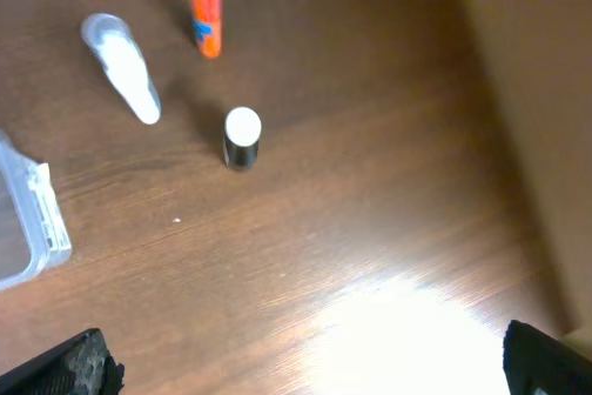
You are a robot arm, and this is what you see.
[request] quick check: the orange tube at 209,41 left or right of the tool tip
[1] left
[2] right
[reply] 1
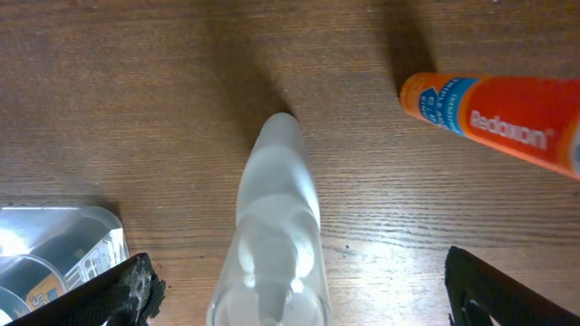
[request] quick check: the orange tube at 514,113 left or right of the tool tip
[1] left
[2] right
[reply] 2
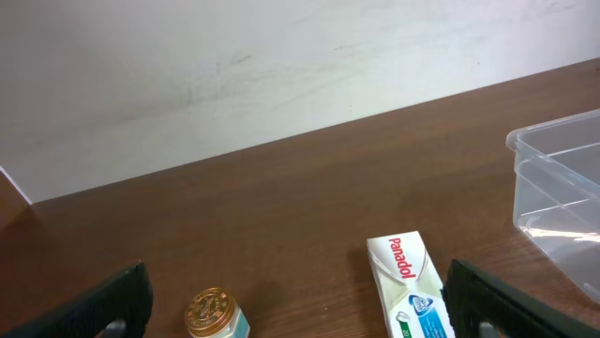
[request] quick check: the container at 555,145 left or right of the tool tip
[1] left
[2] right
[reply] 2
